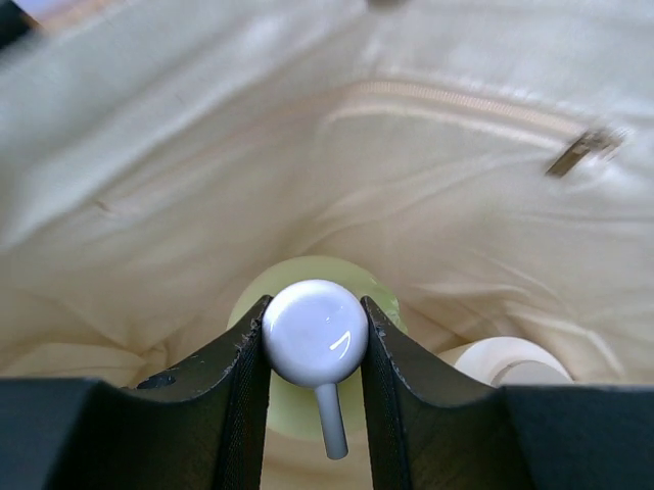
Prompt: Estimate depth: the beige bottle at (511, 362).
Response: about 19.8 centimetres

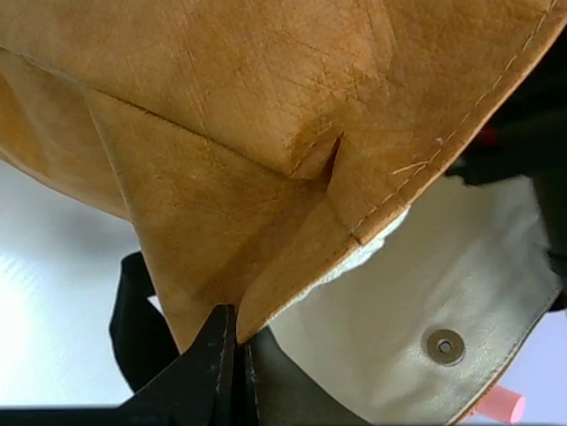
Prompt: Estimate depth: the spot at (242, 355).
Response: about 10.4 centimetres

